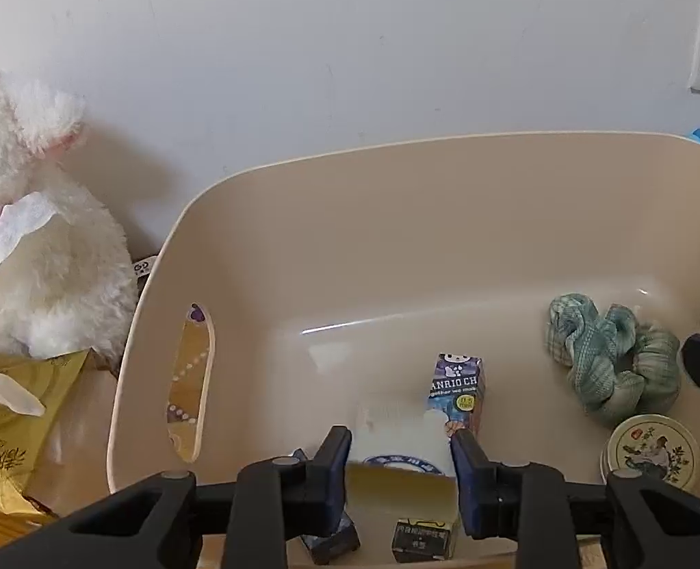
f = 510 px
So which is further, point [688, 318] or point [131, 137]?
Point [131, 137].

What is the Euclidean distance between point [131, 137] and point [185, 289]?
197 millimetres.

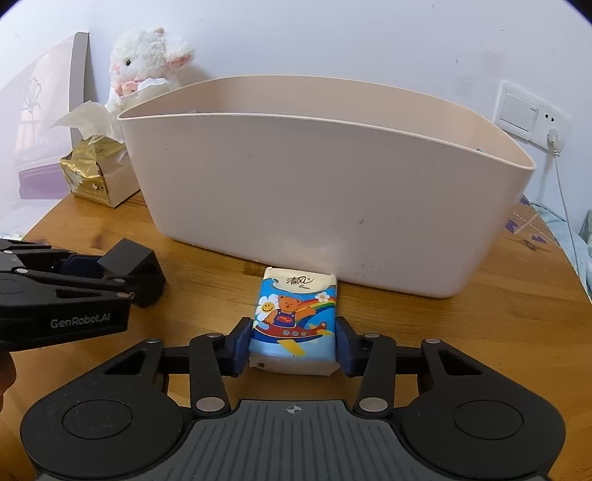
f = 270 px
So which is further, point [260, 27] or point [329, 381]?
Point [260, 27].

What is the Euclidean distance between point [329, 381] and point [214, 83]?
320 millimetres.

